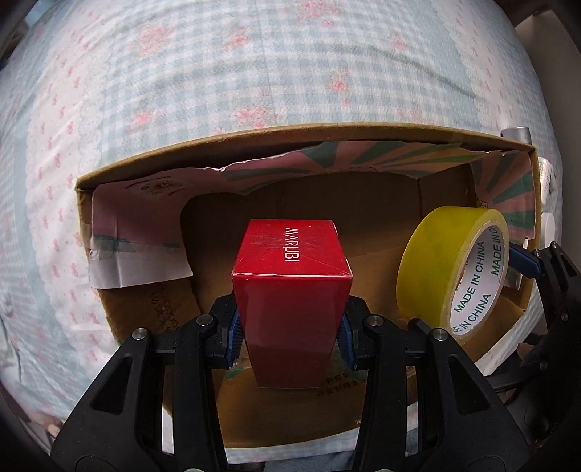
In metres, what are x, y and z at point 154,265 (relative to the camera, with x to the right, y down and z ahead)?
(-0.076, 0.024, 0.108)

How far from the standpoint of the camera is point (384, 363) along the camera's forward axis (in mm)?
54

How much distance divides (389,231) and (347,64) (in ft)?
0.512

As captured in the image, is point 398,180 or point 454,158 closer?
point 454,158

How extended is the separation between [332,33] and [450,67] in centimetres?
15.8

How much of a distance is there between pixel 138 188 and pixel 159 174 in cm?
2.1

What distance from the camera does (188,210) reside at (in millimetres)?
155

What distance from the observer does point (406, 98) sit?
0.170 meters

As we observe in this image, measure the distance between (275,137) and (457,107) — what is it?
24.8cm

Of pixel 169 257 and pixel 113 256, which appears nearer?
pixel 113 256

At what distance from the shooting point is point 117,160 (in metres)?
0.147

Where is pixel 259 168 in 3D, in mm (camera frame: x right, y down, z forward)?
(-13, -22, 89)

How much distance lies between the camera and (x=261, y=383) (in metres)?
0.114

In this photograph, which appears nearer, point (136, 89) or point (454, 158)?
point (454, 158)

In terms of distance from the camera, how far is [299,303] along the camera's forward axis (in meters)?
0.075

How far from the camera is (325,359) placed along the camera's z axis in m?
0.097

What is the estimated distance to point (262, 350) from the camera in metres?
0.091
